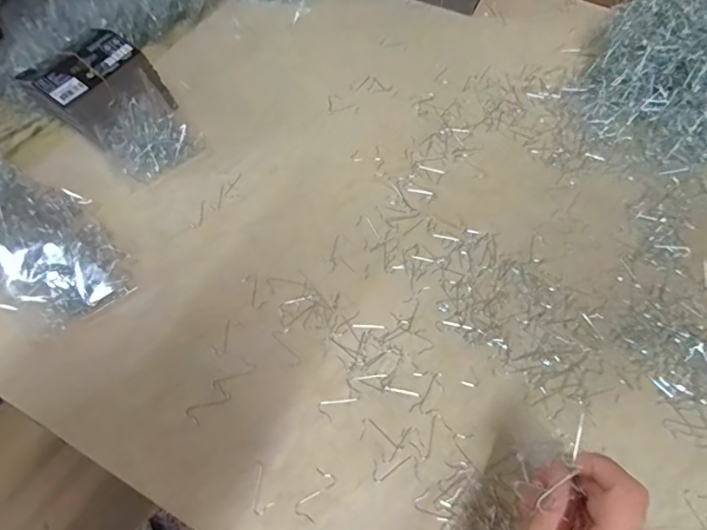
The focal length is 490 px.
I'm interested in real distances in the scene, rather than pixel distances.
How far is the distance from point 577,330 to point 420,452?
0.583 ft

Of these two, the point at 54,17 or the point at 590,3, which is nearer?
the point at 54,17

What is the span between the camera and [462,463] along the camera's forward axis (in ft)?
1.204

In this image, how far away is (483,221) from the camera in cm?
48.3

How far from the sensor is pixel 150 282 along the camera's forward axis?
1.389 feet

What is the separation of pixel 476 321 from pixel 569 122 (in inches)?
11.19

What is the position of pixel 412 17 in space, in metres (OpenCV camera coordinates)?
(0.076, -0.324, 0.647)

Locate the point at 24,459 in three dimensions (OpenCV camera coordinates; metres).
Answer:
(-0.669, 0.395, 0.957)

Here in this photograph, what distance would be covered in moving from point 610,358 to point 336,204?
0.906ft

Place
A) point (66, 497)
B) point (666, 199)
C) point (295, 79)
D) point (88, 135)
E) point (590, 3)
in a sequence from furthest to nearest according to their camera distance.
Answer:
point (66, 497)
point (590, 3)
point (295, 79)
point (666, 199)
point (88, 135)

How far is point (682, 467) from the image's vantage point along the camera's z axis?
38.1 centimetres

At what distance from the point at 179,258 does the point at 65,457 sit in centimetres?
77.7

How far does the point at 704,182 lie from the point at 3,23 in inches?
30.46

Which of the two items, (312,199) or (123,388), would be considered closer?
(123,388)

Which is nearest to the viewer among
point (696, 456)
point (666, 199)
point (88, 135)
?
point (696, 456)

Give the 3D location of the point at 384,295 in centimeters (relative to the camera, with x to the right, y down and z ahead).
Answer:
(2.7, 2.8, 43.3)

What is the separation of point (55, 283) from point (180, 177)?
0.503ft

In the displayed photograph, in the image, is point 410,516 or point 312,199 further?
point 312,199

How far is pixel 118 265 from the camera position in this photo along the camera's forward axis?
424 millimetres

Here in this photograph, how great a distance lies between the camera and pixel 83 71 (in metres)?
0.454

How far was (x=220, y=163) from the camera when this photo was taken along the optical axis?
49.5 centimetres

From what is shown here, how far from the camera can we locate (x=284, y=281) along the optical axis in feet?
1.418

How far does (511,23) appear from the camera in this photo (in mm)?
658
